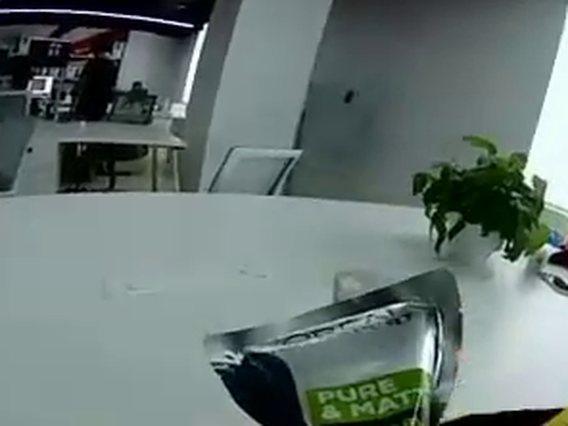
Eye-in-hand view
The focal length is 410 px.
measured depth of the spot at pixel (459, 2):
2717 millimeters
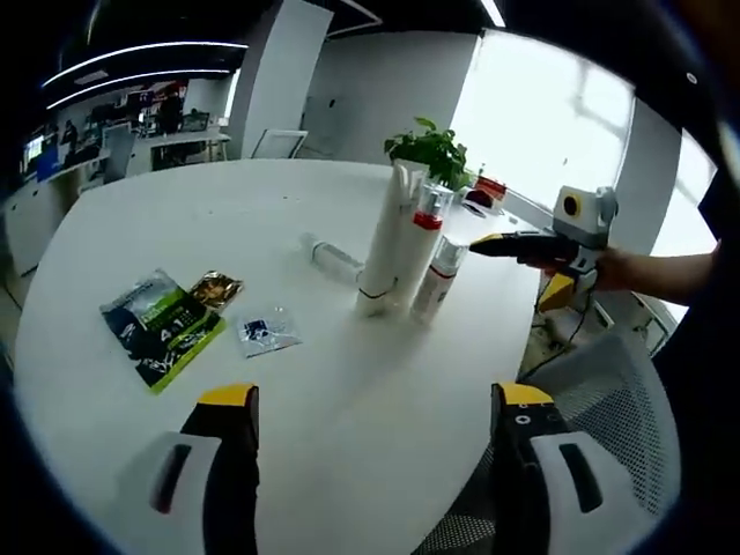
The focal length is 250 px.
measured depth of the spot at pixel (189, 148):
2053 millimeters
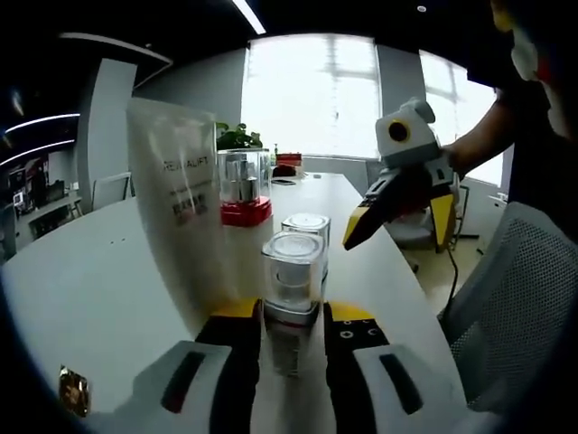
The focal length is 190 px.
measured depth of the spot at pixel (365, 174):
2242 millimeters
